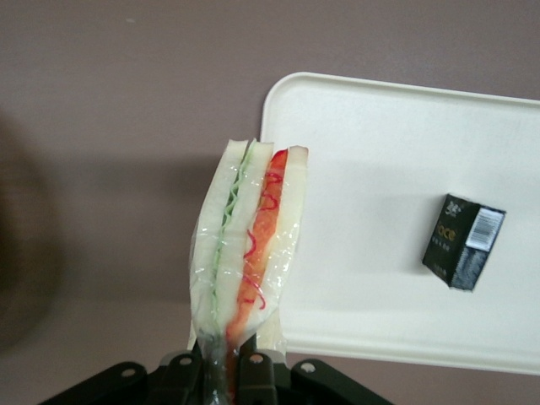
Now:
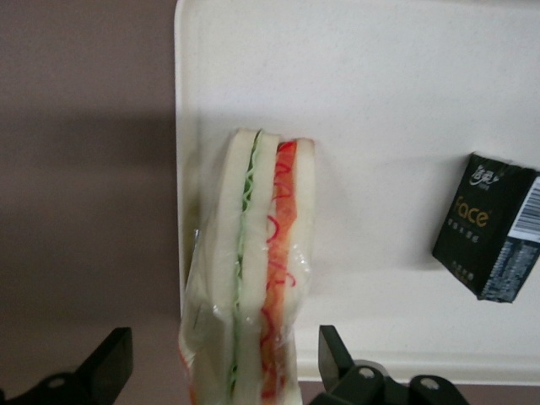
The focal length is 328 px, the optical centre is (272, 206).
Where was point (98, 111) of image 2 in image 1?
[206, 156]
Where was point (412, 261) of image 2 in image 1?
[408, 268]
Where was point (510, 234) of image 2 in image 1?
[467, 244]
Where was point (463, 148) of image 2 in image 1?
[442, 190]
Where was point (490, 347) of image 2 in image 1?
[467, 338]
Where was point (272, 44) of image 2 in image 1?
[319, 120]
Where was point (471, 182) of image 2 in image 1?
[446, 212]
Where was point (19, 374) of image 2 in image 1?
[121, 336]
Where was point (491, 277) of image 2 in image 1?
[456, 271]
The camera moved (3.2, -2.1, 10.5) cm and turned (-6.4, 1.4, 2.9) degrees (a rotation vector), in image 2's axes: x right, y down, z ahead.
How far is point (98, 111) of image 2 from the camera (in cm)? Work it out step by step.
Same point in image 1: (206, 156)
Lens distortion: small
Corrected for the turn = (206, 156) rotated by (6.4, -1.4, -2.9) degrees = (193, 121)
Disparity in x = 193 − 98 = 95 px
Pixels from centre = 193 − 272 = -79 px
Depth = (focal length × move right − pixels from centre × move ahead) / disparity = (328 × 3.2 − (-79) × 10.5) / 95 = (1049.6 − (-829.5)) / 95 = 1879.1 / 95 = 19.8 cm
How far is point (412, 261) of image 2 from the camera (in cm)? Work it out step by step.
Same point in image 1: (408, 268)
Lens distortion: small
Corrected for the turn = (408, 268) rotated by (6.4, -1.4, -2.9) degrees = (399, 224)
Disparity in y = 224 − 261 = -37 px
Pixels from centre = 224 − 206 = 18 px
Depth = (focal length × move down − pixels from centre × move ahead) / disparity = (328 × (-2.1) − 18 × 10.5) / (-37) = (-688.8 − 189) / (-37) = -877.8 / (-37) = 23.7 cm
